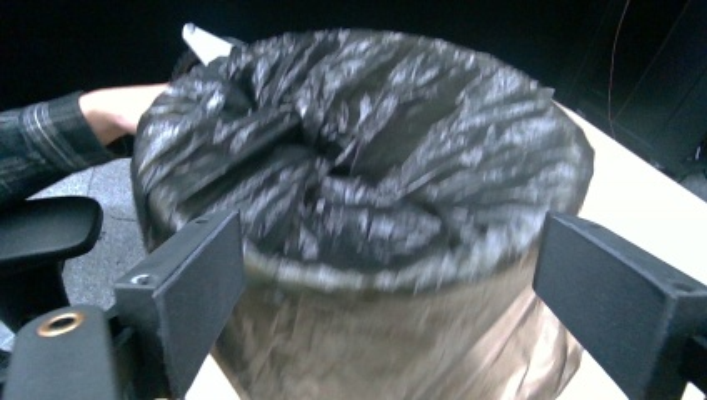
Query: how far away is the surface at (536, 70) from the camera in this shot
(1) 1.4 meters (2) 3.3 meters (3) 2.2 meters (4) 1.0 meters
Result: 1
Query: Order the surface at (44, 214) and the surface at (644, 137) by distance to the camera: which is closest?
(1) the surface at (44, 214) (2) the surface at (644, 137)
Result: 1
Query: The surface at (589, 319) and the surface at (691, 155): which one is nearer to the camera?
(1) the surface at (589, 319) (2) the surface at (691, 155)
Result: 1
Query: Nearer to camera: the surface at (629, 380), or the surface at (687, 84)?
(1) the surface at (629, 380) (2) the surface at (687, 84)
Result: 1
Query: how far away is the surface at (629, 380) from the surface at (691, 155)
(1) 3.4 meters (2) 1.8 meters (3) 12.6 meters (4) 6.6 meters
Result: 2
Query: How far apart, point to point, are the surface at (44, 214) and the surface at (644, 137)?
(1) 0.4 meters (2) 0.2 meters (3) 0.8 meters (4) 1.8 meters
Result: 4
